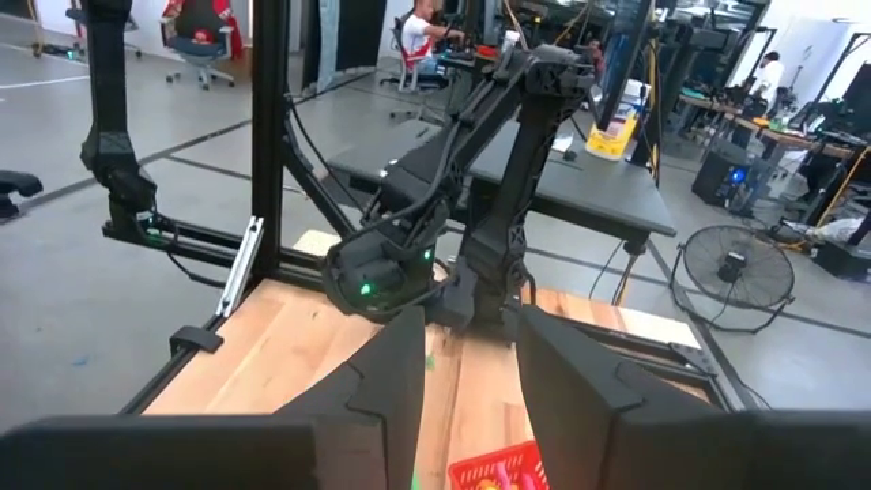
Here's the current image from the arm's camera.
Input: Looking at the wrist feed, should the fingers be moved up or down to point at the red basket seen at (472, 470)?
Output: down
Input: How much reach is still needed along the approach axis to get level with the red basket seen at (472, 470) in meters? Digits only.
Output: 0.238
